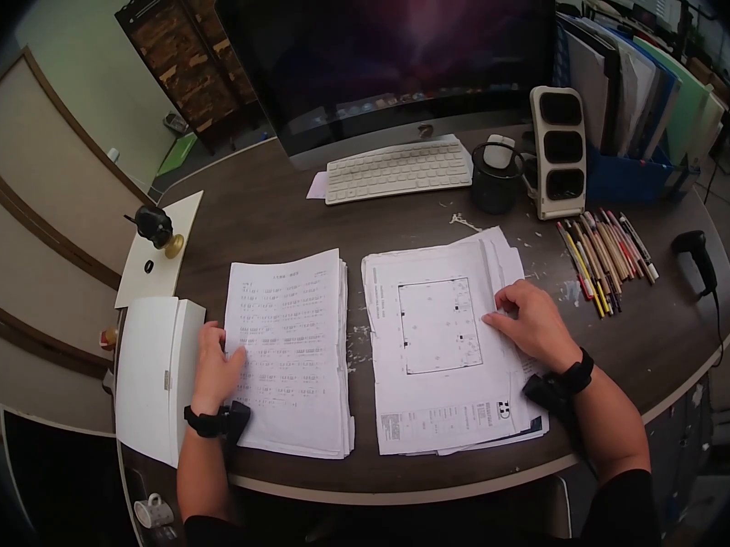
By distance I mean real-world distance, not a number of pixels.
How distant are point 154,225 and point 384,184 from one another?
1.619 ft

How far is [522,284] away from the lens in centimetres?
34.1

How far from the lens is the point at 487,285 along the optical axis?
0.39 meters

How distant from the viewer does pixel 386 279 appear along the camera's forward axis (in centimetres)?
41.9

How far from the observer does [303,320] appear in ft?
1.34

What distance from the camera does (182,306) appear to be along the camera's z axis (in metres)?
0.44

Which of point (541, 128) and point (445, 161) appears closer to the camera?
point (541, 128)

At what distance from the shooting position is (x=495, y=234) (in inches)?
16.16

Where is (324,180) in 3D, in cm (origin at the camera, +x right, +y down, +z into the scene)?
(-8.7, -19.8, 57.0)

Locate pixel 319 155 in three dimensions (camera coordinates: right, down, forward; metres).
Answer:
(-0.085, -0.217, 0.480)

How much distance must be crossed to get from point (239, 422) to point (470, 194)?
0.54 metres

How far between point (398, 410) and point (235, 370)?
0.24 meters

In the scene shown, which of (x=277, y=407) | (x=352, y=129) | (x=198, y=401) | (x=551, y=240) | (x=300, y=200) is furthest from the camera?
(x=352, y=129)

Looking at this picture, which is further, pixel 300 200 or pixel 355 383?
pixel 300 200

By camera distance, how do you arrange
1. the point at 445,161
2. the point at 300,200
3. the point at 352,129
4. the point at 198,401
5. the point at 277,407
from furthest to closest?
the point at 352,129, the point at 300,200, the point at 445,161, the point at 277,407, the point at 198,401

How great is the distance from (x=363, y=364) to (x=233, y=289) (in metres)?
0.25

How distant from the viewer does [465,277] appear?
40.2cm

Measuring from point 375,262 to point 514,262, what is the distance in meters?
0.22

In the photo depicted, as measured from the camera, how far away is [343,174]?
54.3 cm

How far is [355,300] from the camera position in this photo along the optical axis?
0.44 meters

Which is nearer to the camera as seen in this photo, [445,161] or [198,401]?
[198,401]

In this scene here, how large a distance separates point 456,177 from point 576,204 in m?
0.24

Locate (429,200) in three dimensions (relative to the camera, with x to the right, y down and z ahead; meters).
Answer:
(0.117, -0.132, 0.487)
